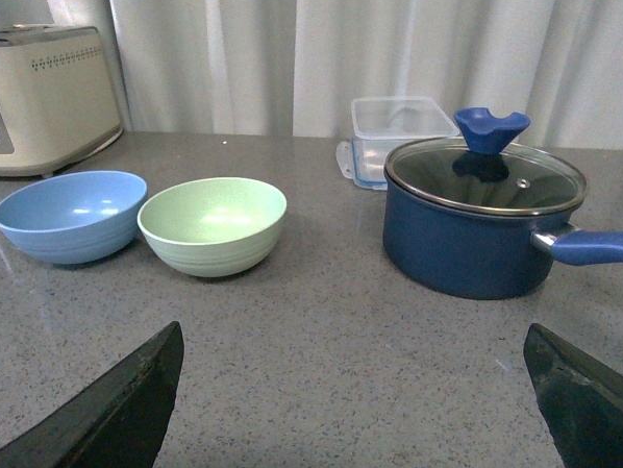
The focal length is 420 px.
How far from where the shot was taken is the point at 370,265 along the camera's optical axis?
0.396m

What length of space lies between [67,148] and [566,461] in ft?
2.228

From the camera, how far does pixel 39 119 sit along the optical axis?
54.8 centimetres

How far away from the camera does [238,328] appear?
0.321m

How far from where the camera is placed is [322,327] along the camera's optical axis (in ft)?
1.056

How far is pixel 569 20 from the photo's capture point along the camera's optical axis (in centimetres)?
62.9

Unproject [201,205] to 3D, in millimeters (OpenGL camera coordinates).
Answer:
(-114, 29, -433)

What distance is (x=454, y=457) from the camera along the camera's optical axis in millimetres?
231

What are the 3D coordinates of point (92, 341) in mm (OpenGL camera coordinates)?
(-166, -81, -310)

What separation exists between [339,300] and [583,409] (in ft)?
0.897

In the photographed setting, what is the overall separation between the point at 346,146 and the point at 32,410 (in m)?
0.537

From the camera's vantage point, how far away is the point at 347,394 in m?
0.267

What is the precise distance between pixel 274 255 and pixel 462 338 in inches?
7.44

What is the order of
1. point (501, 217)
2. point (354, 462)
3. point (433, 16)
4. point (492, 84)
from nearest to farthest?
1. point (354, 462)
2. point (501, 217)
3. point (433, 16)
4. point (492, 84)

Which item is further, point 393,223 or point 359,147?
point 359,147

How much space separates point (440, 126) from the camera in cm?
65.1

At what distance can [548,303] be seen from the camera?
0.346 m

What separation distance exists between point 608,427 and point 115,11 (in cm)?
80.8

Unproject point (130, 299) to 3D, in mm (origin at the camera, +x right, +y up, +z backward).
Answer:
(-154, -56, -352)

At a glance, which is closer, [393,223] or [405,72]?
[393,223]

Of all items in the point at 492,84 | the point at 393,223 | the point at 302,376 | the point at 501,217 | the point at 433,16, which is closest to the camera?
the point at 302,376

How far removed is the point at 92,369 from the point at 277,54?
0.584 m

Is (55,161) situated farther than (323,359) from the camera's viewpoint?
Yes
